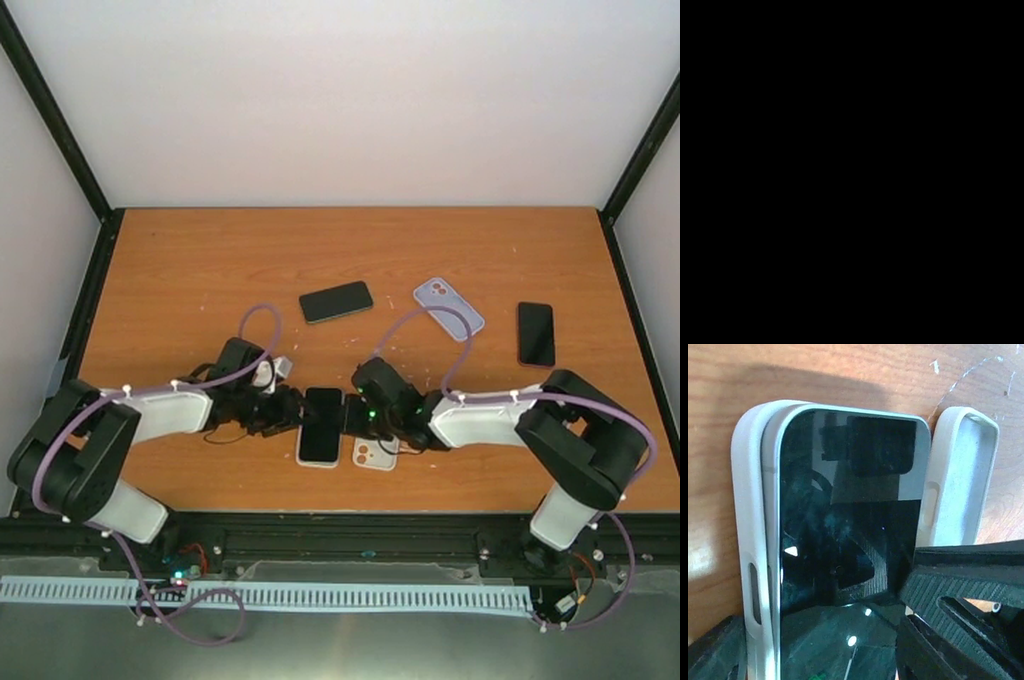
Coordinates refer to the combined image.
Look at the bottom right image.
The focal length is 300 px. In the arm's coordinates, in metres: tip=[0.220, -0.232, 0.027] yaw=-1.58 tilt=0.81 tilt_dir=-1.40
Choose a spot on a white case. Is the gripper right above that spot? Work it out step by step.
White case: pixel (746, 494)
Spot straight below the gripper: (821, 633)
Gap right in the image ≈ -0.017 m
Gap up in the image ≈ 0.047 m
Image right, in the arm's axes = (cos(yaw), sin(yaw)) = (cos(-1.58), sin(-1.58)) = (-0.009, -1.000)
Image up, in the arm's axes = (-sin(yaw), cos(yaw)) = (1.000, -0.009)
Move = gap right × image right + gap up × image up = -0.017 × (-0.009, -1.000) + 0.047 × (1.000, -0.009) = (0.047, 0.017) m
New position = tip + move = (0.220, -0.232) + (0.047, 0.017) = (0.267, -0.215) m
Length of the move = √(0.047² + 0.017²) = 0.050 m
Lined up (within 0.02 m)? 0.050 ≥ 0.02, so no
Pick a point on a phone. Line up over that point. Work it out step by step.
Phone: pixel (842, 517)
Spot straight below the gripper: (821, 633)
Gap right in the image ≈ 0.008 m
Gap up in the image ≈ 0.037 m
Image right, in the arm's axes = (cos(yaw), sin(yaw)) = (cos(-1.58), sin(-1.58)) = (-0.009, -1.000)
Image up, in the arm's axes = (-sin(yaw), cos(yaw)) = (1.000, -0.009)
Move = gap right × image right + gap up × image up = 0.008 × (-0.009, -1.000) + 0.037 × (1.000, -0.009) = (0.037, -0.008) m
New position = tip + move = (0.220, -0.232) + (0.037, -0.008) = (0.257, -0.240) m
Length of the move = √(0.037² + (-0.008)²) = 0.038 m
Lined up before moving (within 0.02 m)? 0.038 ≥ 0.02, so no
